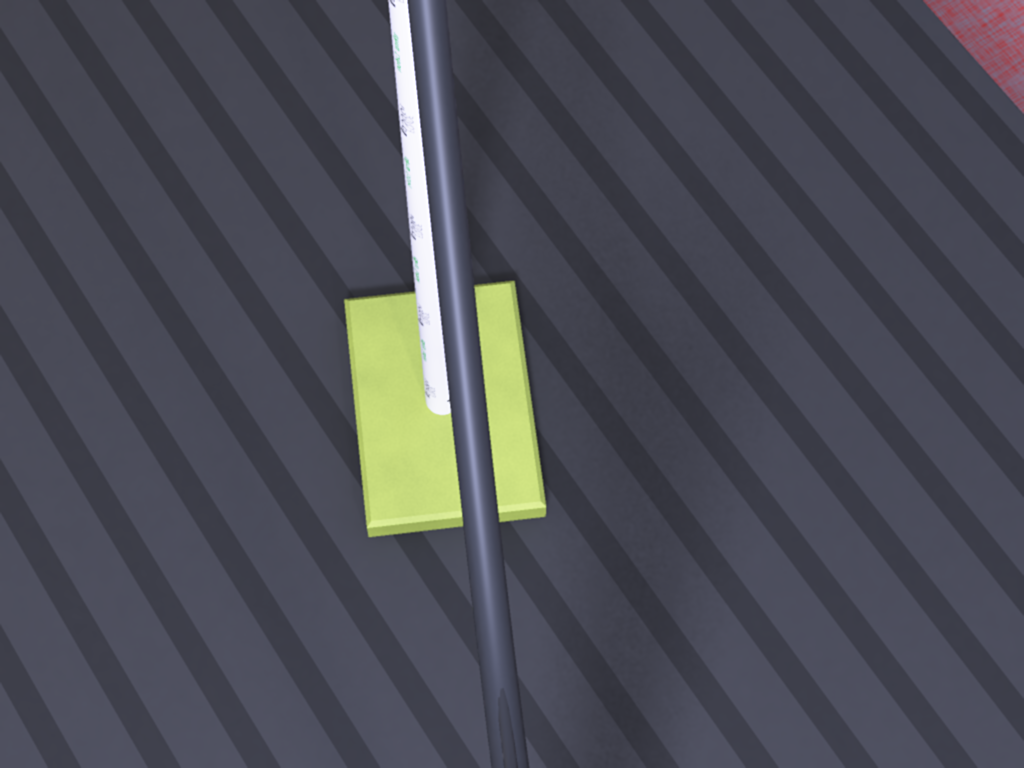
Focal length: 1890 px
range to pixel x=368, y=306: 0.788 m
distance from camera to pixel x=391, y=414: 0.768 m
3D distance between pixel x=565, y=33 and pixel x=391, y=414: 0.209 m
pixel x=408, y=383 distance from viewpoint: 0.774 m
